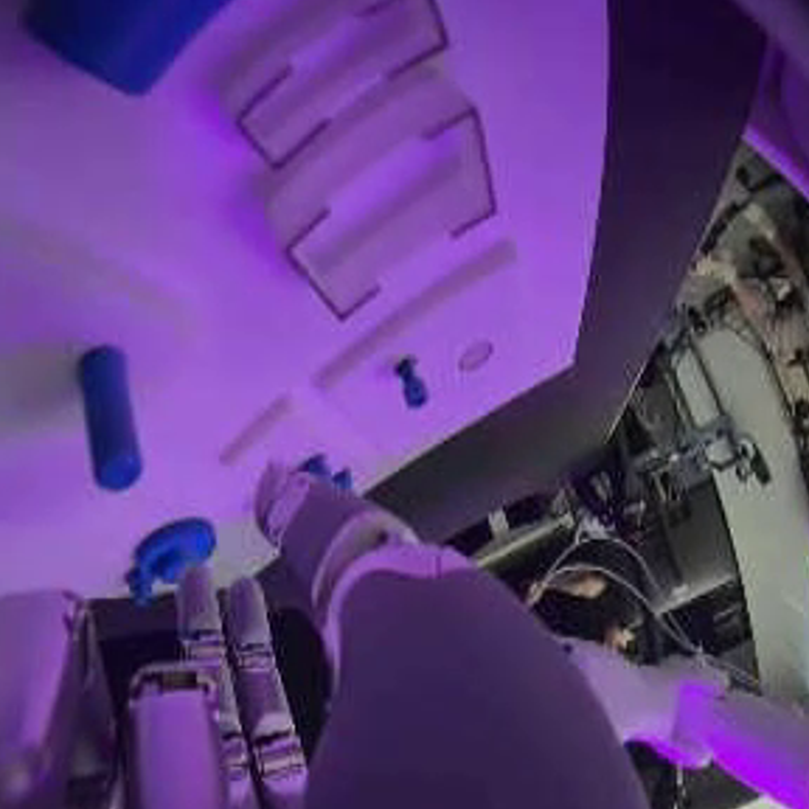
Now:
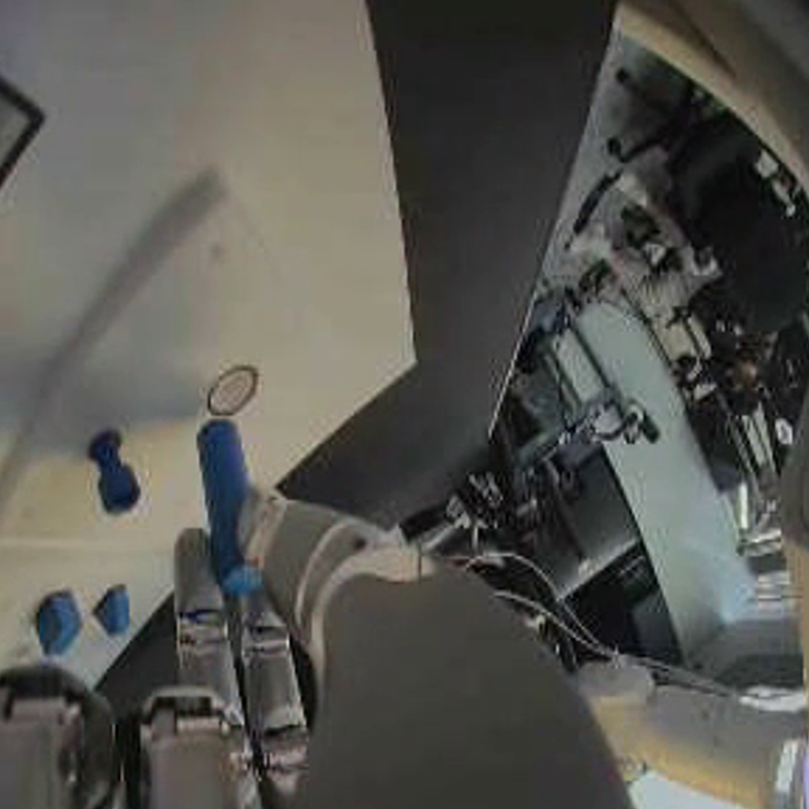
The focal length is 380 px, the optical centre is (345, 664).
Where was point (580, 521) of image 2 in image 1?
[682, 545]
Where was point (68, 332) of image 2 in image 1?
[422, 291]
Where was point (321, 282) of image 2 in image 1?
[536, 303]
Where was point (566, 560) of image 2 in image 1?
[664, 578]
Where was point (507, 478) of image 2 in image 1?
[620, 478]
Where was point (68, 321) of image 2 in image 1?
[425, 286]
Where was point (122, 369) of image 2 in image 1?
[434, 322]
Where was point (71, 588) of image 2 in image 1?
[323, 456]
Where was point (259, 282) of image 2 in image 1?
[509, 297]
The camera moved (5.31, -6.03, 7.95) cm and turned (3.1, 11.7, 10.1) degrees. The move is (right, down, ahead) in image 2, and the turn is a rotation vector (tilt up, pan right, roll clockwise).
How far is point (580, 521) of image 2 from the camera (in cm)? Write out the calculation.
In image 1: (682, 545)
Lens distortion: too large to triangulate
Depth by eye ~ 120.4 cm
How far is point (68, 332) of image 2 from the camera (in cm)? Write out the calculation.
In image 1: (422, 291)
Lens distortion: too large to triangulate
Depth by eye ~ 6.8 cm
